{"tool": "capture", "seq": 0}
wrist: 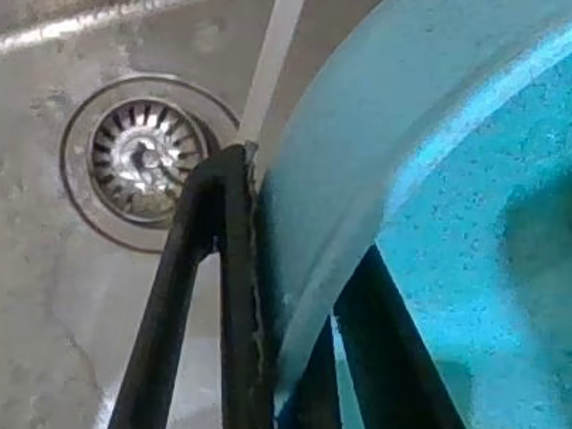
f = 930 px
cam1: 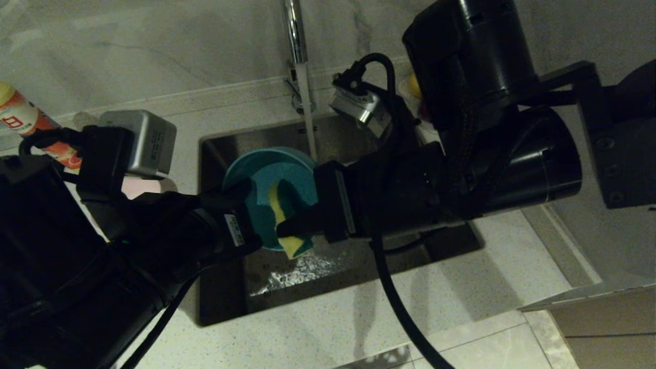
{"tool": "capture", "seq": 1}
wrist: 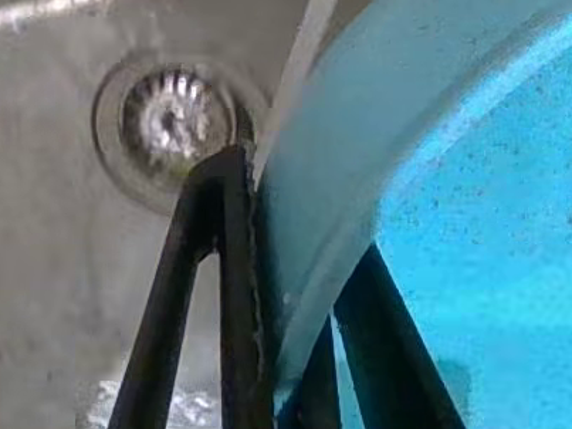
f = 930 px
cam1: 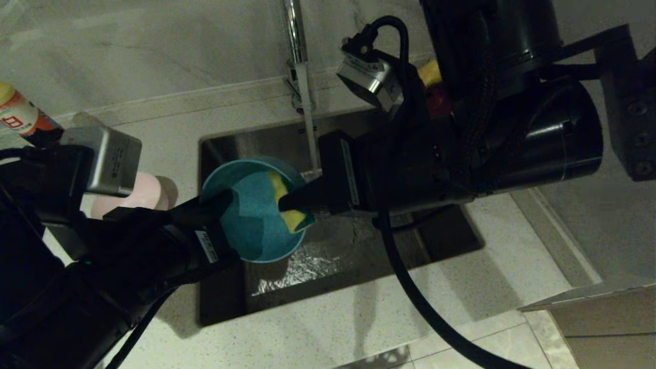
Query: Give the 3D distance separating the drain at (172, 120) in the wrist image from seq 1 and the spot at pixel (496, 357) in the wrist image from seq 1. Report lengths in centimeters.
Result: 42.3 cm
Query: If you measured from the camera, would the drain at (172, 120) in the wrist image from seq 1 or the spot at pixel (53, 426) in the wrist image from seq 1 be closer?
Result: The spot at pixel (53, 426) in the wrist image from seq 1
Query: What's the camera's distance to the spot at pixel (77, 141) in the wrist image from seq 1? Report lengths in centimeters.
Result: 55.2 cm
